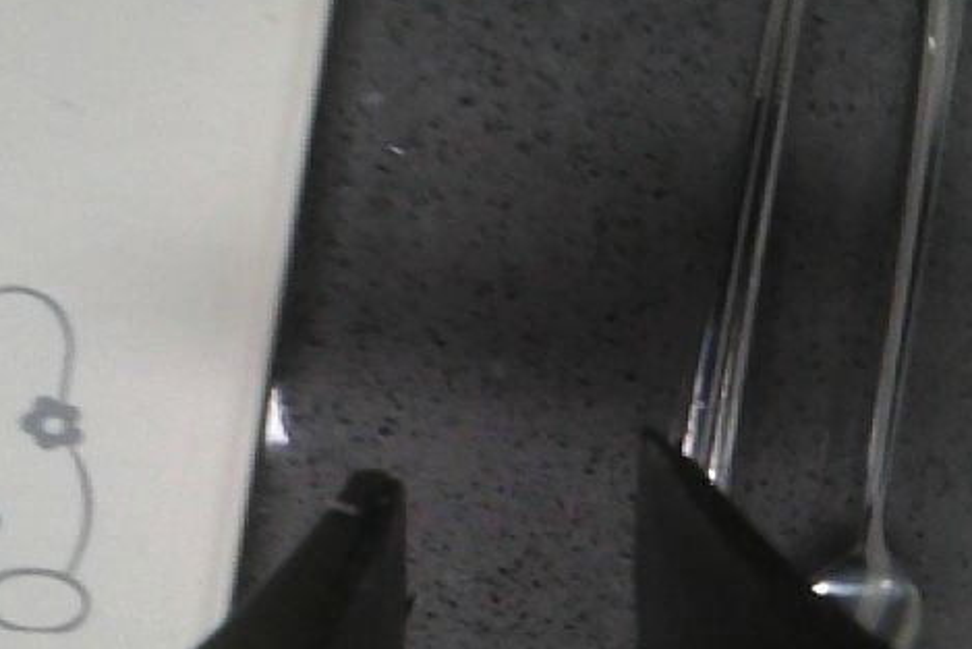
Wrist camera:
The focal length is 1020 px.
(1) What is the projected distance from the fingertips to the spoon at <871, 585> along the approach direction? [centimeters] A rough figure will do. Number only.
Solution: 10
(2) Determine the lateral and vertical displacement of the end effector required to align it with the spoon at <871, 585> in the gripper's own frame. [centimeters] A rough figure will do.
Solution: 8 right, then 8 down
